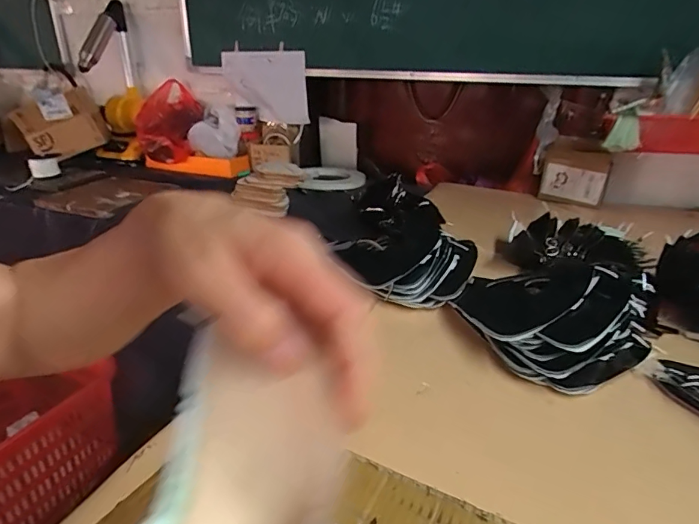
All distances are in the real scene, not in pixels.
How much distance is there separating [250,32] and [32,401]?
1.328m

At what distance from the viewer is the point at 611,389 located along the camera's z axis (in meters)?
0.510

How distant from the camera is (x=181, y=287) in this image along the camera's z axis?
0.676 feet

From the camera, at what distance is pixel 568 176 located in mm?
1137

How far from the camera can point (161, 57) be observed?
5.035 ft

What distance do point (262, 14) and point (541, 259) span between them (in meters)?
1.055

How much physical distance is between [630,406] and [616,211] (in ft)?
2.655

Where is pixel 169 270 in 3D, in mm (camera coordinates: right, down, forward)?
(-81, 4, 208)

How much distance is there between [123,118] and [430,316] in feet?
4.733

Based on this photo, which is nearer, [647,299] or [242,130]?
[647,299]

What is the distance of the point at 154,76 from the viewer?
1581 mm

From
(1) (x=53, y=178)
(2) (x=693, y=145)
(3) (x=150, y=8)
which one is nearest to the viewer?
(2) (x=693, y=145)

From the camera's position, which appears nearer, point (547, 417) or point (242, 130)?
point (547, 417)

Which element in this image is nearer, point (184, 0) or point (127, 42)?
point (184, 0)

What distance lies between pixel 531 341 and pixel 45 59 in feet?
6.516

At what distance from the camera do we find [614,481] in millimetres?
450

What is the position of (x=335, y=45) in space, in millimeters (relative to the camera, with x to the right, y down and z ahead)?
(-37, -590, 1260)

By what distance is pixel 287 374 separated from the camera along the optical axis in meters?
0.190

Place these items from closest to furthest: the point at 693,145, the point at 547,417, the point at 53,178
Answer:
1. the point at 547,417
2. the point at 693,145
3. the point at 53,178

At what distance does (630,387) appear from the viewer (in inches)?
20.25

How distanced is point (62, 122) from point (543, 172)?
4.594ft

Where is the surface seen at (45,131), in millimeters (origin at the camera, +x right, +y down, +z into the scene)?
(-927, -399, 1410)

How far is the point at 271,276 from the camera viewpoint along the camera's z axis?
191mm
